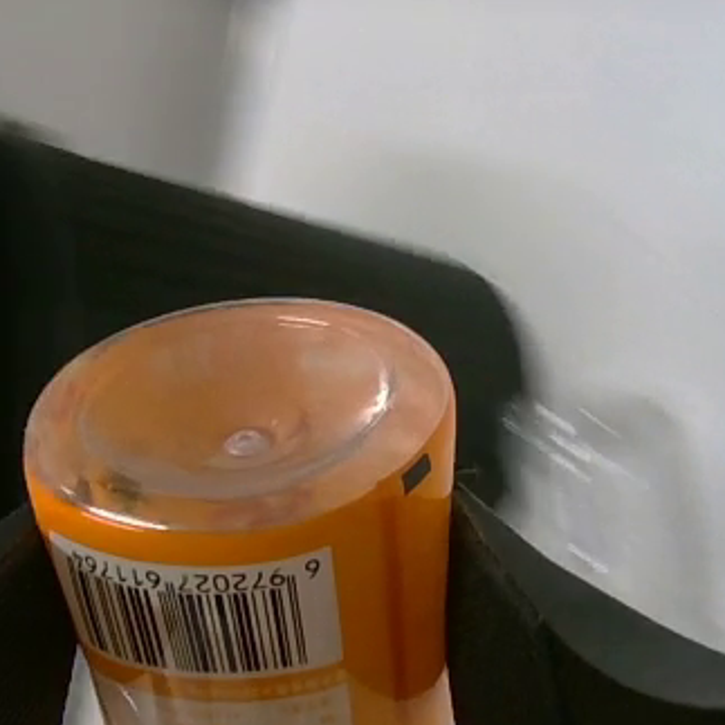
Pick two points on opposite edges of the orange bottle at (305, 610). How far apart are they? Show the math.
True size ~ 5.1 cm
Edges: (72, 610), (443, 610)
Size in pixels = 443 - 72 = 371 px
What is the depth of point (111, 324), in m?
0.30
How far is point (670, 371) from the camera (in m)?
0.41
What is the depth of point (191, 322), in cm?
14.1
